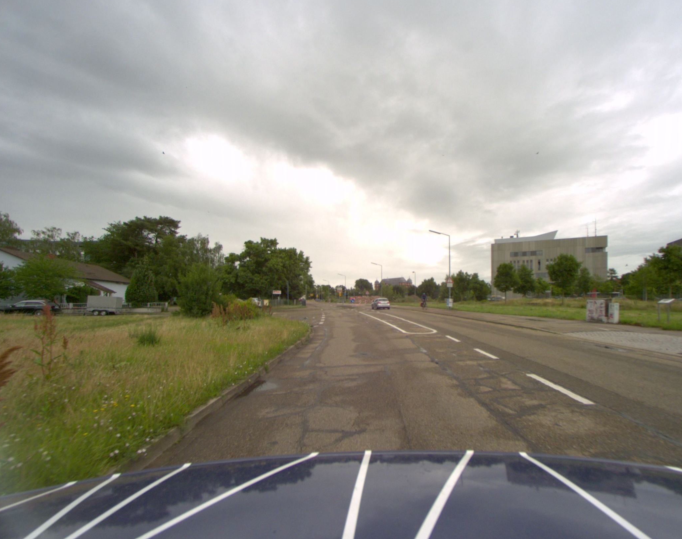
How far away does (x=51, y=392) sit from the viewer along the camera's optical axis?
4452mm

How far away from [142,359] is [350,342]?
628 cm

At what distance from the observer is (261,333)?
11416 mm

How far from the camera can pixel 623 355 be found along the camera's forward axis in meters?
7.28

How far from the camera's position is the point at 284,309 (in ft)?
134

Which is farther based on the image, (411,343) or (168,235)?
(168,235)

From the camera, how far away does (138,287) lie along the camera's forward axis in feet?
123

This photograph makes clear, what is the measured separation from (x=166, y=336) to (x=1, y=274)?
40.8 metres

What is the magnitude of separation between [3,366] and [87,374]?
69.1 inches

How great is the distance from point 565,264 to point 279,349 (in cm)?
3850

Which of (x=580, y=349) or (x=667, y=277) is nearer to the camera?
(x=580, y=349)

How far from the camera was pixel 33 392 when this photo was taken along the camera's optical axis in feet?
12.3

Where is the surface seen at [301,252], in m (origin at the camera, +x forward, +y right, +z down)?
(75.68, -9.10, -3.99)

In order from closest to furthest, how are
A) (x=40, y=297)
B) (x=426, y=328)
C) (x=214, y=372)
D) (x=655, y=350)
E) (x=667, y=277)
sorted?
1. (x=214, y=372)
2. (x=655, y=350)
3. (x=426, y=328)
4. (x=667, y=277)
5. (x=40, y=297)

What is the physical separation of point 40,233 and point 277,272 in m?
80.2

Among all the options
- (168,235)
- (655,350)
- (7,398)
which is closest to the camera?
(7,398)

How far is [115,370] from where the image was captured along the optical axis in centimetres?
557

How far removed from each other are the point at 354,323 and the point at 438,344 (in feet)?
28.6

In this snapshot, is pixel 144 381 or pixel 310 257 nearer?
pixel 144 381

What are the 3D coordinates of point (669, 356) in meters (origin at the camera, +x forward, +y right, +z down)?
(6.80, 8.49, 2.20)

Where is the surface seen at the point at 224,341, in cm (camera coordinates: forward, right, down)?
(928, -345, 220)

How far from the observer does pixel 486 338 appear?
37.1ft

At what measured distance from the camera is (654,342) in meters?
8.59
